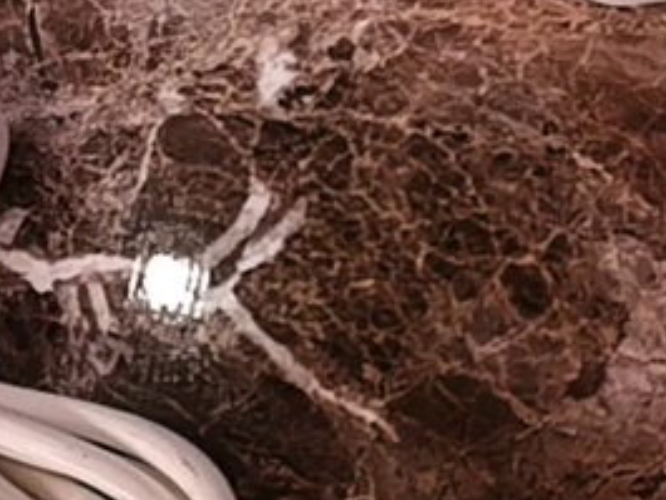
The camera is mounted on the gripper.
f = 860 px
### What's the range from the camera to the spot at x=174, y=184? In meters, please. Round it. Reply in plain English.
Seen from the camera, the spot at x=174, y=184 lies at a depth of 0.18 m.

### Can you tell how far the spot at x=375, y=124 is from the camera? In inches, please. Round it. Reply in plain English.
Along the camera's viewing axis, the spot at x=375, y=124 is 7 in out.

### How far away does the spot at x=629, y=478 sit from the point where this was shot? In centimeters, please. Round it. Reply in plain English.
The range from the camera to the spot at x=629, y=478 is 14 cm.

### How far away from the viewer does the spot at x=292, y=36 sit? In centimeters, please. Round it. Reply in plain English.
From the viewpoint of this photo, the spot at x=292, y=36 is 18 cm away.

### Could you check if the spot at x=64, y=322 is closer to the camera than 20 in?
Yep.

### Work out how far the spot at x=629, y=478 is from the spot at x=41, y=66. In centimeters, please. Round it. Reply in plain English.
distance from the spot at x=629, y=478 to the spot at x=41, y=66 is roughly 16 cm

